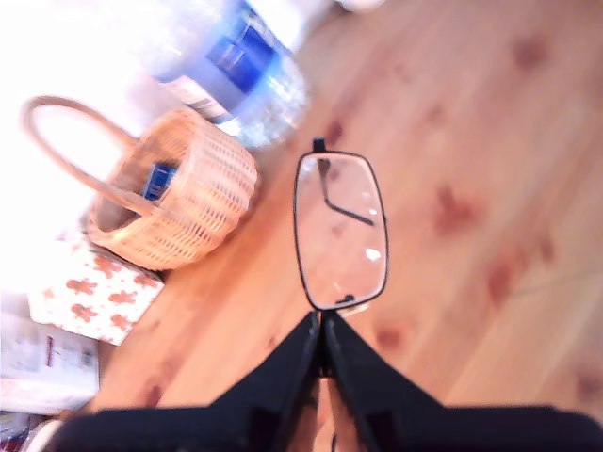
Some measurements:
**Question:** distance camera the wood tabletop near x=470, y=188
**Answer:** 40.7 centimeters

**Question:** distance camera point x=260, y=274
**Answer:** 52.5 centimeters

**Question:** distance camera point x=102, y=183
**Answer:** 45.8 centimeters

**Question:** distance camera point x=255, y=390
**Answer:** 8.6 centimeters

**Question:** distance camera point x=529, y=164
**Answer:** 38.3 centimeters

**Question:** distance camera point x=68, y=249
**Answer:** 56.9 centimeters

